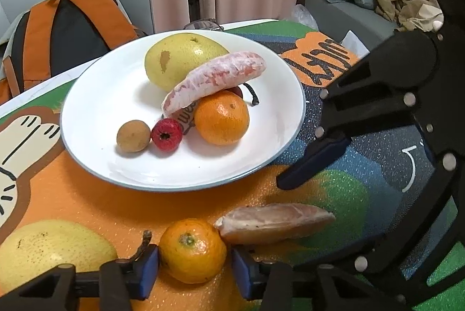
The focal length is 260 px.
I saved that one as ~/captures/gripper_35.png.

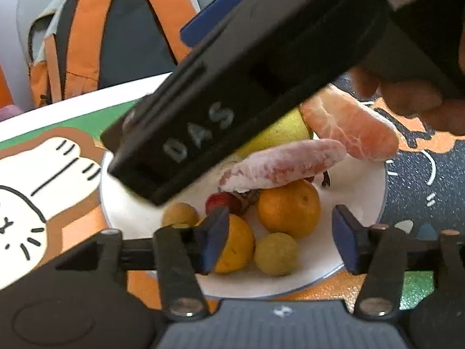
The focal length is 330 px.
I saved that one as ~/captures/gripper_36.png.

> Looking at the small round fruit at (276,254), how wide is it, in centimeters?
about 2.7 cm
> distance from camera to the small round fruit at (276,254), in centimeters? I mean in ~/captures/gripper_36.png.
about 18.2 cm
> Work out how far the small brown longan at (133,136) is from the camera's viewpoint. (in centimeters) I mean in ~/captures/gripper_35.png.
about 19.6 cm
